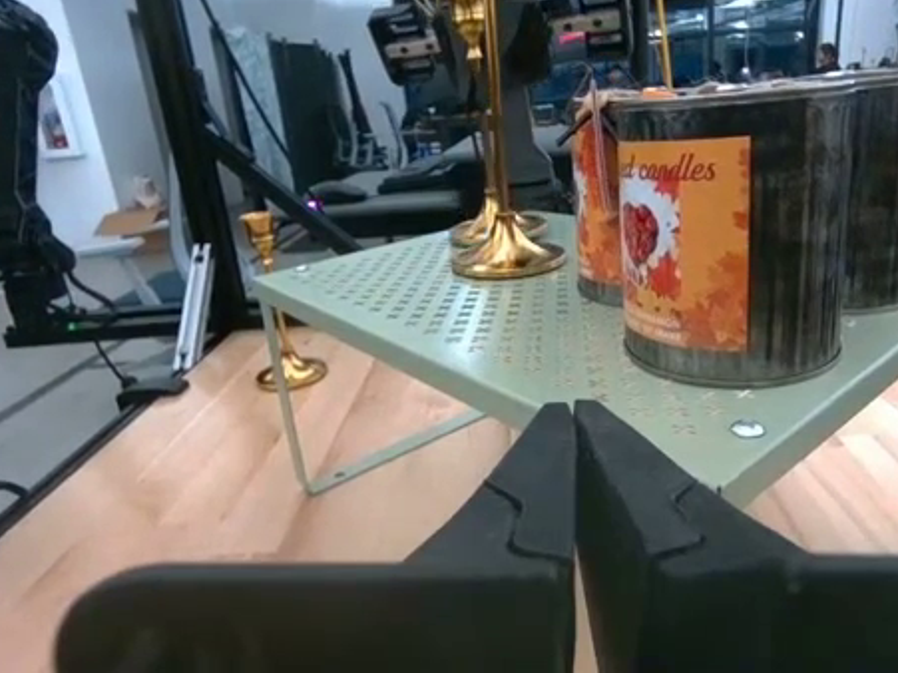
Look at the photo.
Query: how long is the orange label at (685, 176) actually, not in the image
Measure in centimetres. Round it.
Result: 6
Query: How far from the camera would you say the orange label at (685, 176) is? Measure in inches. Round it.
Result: 7
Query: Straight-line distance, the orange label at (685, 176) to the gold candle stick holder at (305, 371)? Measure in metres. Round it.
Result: 0.53
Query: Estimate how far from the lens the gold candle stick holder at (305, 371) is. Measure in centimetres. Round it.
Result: 63
